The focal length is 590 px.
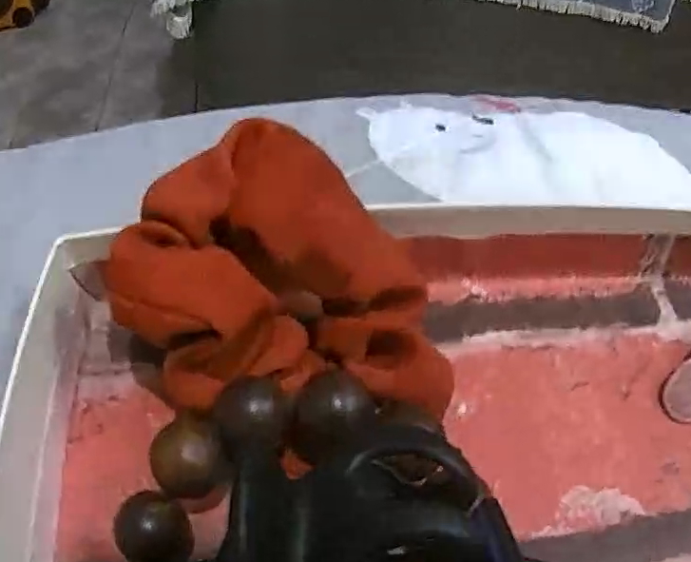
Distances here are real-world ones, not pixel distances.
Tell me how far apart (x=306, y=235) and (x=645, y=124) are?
0.233 metres

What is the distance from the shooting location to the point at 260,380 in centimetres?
13.8

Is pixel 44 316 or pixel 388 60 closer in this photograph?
pixel 44 316

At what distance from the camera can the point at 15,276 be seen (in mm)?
202

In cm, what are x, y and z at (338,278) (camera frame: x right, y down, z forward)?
(-0.2, -0.1, 14.8)

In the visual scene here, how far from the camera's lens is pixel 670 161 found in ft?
0.860

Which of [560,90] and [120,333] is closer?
[120,333]

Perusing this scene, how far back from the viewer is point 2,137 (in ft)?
5.432

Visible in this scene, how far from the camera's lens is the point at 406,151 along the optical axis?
25.3cm

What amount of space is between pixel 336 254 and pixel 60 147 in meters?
0.188

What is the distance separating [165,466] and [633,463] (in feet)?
0.436

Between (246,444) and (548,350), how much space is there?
104 millimetres

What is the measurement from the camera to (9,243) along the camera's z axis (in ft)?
0.703

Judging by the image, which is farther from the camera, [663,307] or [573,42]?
[573,42]

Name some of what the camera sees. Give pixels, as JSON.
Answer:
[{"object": "orange scrunchie", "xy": [259, 271]}]

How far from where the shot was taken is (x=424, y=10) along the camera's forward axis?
130.0 centimetres

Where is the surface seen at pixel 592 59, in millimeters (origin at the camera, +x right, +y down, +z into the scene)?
(681, -644, 1468)

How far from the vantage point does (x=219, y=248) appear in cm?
13.6
